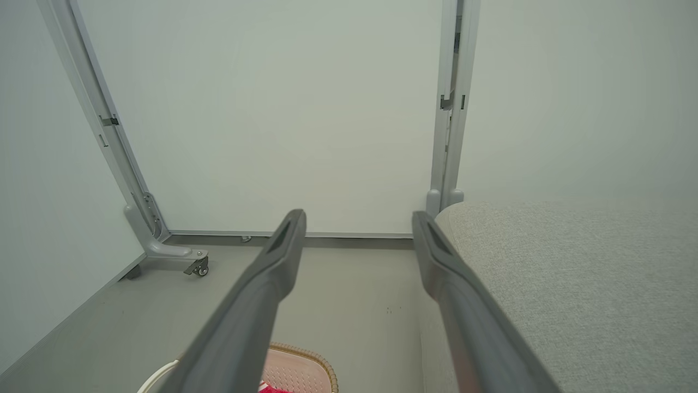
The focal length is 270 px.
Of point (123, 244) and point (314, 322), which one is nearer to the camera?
point (314, 322)

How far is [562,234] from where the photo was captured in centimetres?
35.9

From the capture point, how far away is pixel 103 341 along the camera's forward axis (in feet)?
2.179

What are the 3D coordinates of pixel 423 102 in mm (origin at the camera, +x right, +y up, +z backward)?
(195, 238, -685)

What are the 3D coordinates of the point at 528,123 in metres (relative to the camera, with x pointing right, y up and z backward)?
(0.460, 0.182, -0.672)

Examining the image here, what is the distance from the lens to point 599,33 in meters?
0.570

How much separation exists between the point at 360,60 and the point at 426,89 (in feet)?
0.587

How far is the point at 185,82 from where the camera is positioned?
73.0 cm

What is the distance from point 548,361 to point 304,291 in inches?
25.07

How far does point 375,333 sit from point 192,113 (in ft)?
2.556

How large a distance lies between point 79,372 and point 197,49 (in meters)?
0.842

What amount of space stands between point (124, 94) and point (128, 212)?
34.7cm

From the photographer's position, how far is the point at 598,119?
2.114 ft

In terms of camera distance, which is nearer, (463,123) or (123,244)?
(463,123)

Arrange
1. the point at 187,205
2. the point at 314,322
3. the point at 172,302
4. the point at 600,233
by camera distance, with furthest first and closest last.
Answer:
the point at 187,205 > the point at 172,302 > the point at 314,322 > the point at 600,233

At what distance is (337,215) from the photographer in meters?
0.864

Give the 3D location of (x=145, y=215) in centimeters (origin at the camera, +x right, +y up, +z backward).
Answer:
(-68.8, -6.9, -89.2)

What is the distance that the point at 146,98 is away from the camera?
761 mm

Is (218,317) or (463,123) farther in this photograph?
(463,123)

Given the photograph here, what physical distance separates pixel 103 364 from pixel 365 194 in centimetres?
78.5

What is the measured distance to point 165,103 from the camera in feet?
2.503

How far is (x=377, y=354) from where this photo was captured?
0.590m

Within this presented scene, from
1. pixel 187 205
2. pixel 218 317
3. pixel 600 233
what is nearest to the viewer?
pixel 218 317
